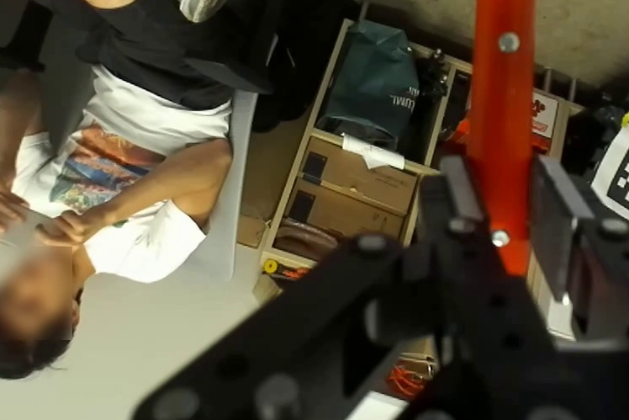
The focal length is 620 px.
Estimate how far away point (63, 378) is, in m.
1.86
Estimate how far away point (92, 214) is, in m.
1.32
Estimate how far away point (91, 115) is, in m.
1.38
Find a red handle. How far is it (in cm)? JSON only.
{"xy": [502, 83], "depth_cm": 15.5}
